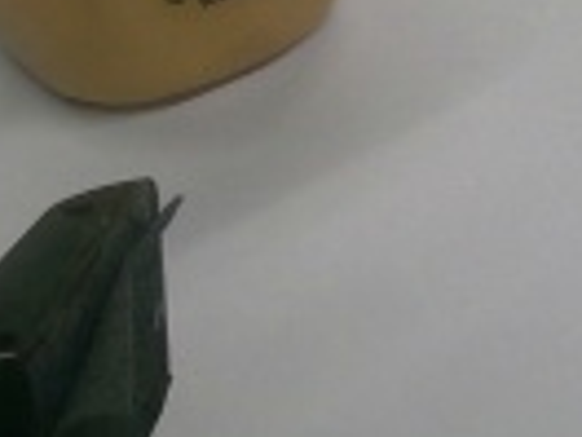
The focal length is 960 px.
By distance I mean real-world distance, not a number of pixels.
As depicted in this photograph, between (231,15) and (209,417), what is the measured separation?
7.9cm

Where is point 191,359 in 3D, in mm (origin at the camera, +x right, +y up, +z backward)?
(-17, -25, -171)

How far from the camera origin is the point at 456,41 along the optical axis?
22.7 centimetres

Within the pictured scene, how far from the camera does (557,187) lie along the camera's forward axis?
0.203 meters

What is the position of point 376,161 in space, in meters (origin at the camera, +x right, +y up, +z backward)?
(0.019, 0.012, -0.203)

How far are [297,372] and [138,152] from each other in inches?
2.33

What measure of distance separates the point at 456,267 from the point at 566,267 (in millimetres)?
23

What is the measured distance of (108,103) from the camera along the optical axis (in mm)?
206

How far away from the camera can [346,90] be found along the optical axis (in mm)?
214

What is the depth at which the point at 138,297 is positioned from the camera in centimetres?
9.4

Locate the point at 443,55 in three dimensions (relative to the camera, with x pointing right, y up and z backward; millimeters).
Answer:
(36, 39, -224)

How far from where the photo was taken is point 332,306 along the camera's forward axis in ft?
0.592

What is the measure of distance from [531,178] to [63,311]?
146 mm

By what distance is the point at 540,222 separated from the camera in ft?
0.644

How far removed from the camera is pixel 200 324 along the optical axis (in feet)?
0.577

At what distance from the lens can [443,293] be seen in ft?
0.604
